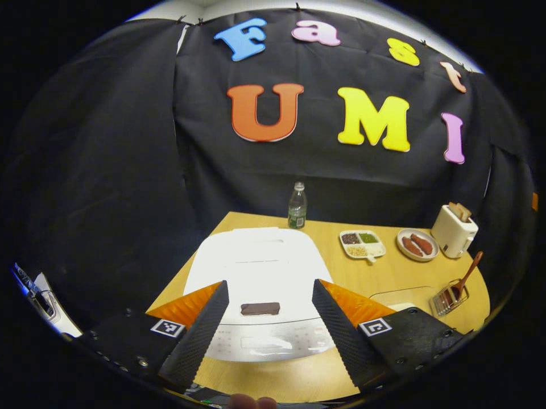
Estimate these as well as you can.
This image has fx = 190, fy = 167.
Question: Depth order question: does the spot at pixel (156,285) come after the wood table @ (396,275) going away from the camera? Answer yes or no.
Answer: Yes

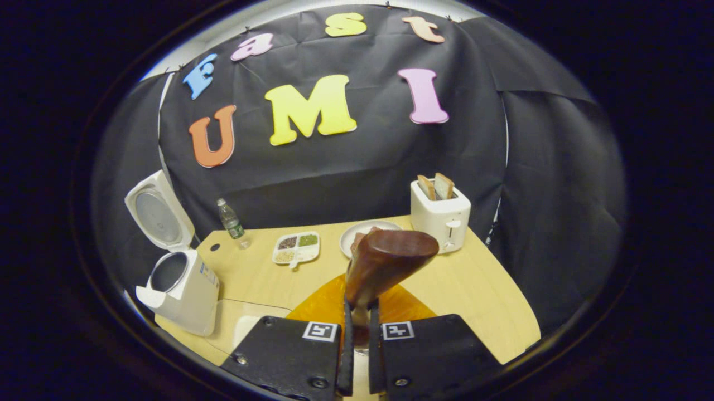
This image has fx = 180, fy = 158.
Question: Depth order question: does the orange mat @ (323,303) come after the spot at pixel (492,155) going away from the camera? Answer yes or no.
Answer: No

